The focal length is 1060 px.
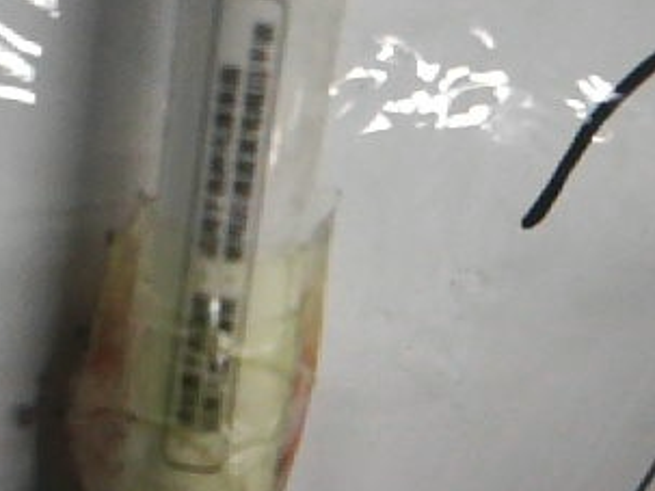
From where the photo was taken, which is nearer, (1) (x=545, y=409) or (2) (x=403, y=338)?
(2) (x=403, y=338)

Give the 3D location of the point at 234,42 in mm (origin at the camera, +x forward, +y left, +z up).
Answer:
(95, 8, 18)

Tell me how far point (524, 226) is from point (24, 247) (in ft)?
0.24

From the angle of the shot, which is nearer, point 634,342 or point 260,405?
point 260,405

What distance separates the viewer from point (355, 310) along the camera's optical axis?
5.67 inches

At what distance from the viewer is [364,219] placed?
140mm

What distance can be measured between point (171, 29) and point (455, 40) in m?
0.04

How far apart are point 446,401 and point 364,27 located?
2.29 inches

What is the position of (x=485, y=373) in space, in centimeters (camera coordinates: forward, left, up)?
(16.1, -2.4, -1.9)

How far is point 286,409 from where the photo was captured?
103 millimetres

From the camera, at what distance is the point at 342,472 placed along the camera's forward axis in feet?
0.50

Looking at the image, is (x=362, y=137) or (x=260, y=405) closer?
(x=260, y=405)

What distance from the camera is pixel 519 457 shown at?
0.17 m

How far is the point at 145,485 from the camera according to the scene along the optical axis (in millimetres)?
99

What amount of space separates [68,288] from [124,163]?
15 millimetres

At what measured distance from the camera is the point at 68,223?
0.11 meters

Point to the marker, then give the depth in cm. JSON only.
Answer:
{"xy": [212, 360], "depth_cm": 9.7}

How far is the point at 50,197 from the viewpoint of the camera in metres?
0.11
